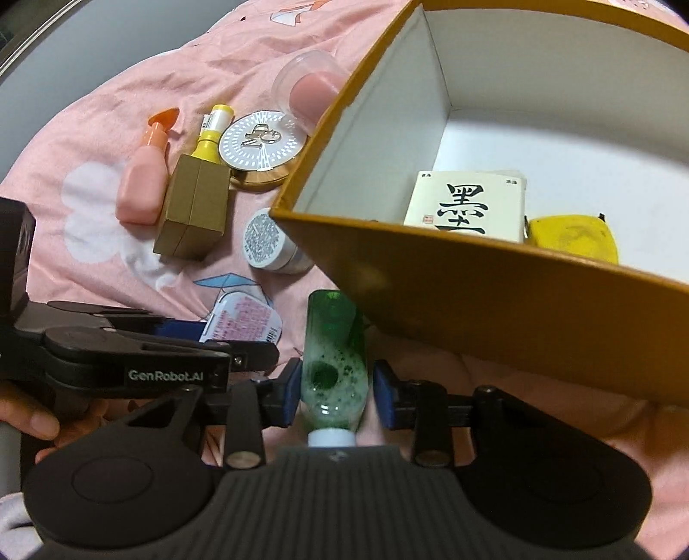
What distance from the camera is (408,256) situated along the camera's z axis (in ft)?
0.29

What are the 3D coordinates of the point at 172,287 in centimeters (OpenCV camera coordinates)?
(-12.7, -0.2, 22.3)

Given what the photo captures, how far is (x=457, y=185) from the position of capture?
0.584ft

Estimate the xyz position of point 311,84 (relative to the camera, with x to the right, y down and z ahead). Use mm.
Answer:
(-20, -150, 201)

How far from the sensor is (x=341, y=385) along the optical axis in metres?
0.13

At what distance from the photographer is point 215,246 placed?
227 millimetres

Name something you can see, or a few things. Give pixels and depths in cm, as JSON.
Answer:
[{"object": "orange box", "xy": [495, 310], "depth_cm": 9.6}, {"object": "green bottle", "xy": [334, 358], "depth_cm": 13.3}]

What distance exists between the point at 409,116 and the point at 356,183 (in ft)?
0.26

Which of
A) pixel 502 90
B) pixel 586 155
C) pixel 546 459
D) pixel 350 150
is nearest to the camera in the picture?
pixel 546 459

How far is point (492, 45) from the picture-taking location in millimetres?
168

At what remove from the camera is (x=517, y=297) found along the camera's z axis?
81 mm

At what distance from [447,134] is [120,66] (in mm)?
1320

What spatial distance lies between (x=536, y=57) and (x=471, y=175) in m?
0.12

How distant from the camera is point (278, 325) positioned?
0.669ft

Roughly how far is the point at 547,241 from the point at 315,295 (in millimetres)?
130

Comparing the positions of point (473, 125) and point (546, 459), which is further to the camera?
point (473, 125)

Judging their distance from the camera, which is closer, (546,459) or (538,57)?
(546,459)

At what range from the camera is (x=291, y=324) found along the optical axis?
203mm
